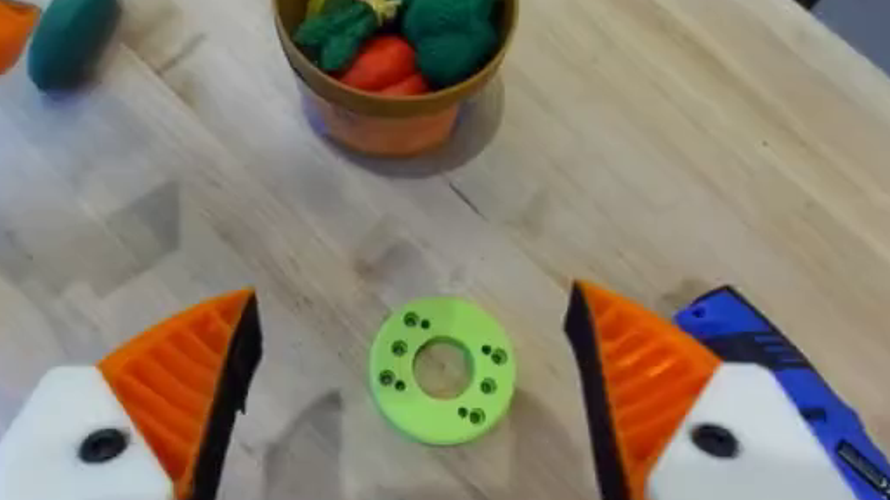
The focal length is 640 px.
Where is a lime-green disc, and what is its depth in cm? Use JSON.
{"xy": [443, 370], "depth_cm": 39.0}
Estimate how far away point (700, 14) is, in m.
0.490
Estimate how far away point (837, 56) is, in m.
0.486
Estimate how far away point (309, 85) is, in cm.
36.0
